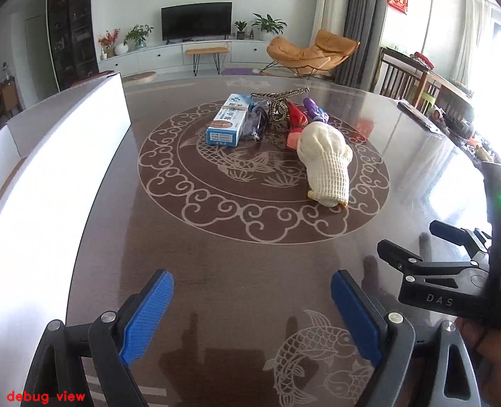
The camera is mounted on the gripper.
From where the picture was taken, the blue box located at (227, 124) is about two hundred eighty-four millimetres away.
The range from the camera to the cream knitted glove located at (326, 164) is two hundred twenty-two millimetres.
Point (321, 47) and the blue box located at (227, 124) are two thousand four hundred millimetres apart.
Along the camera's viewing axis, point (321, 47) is one thousand eight hundred fifty-two millimetres out.
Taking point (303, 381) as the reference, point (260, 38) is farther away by two thousand one hundred twenty-one millimetres.
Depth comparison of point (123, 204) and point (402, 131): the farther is point (402, 131).
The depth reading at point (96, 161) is two hundred nineteen millimetres.
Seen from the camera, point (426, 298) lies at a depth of one hundred eight millimetres.
